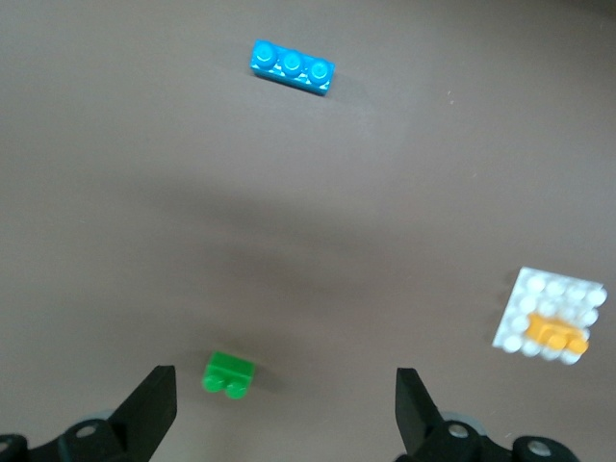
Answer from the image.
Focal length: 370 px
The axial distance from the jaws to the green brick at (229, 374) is 0.339 meters.
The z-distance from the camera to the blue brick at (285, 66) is 0.415 meters.
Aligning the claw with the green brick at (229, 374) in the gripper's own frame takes 0.103 meters left and 0.162 meters down.
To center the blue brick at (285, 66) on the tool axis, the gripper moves 0.019 meters left and 0.227 meters up.
